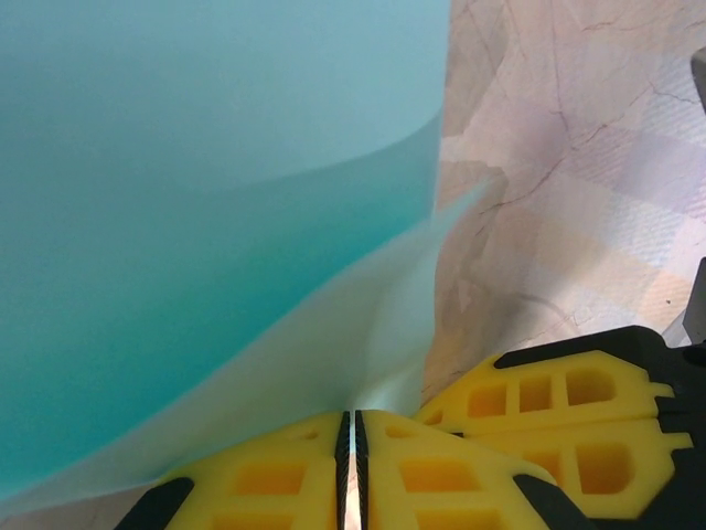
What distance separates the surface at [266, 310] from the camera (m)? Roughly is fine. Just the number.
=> 0.06
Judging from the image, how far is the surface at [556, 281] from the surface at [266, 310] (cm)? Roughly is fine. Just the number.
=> 11
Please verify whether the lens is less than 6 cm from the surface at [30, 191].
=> yes
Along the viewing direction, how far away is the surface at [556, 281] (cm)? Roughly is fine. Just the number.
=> 14
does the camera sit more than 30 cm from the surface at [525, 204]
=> no
